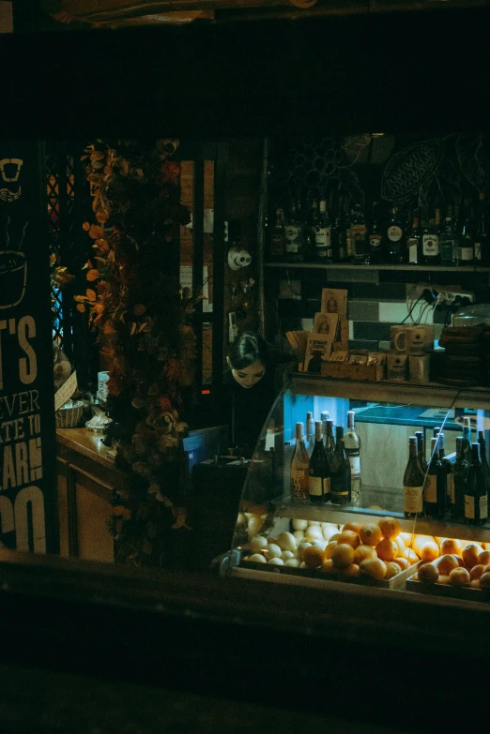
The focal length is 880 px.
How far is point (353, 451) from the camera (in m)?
3.711
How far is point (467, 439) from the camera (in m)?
3.538
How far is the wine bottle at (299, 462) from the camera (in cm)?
371.5
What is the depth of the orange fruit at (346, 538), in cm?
342.8
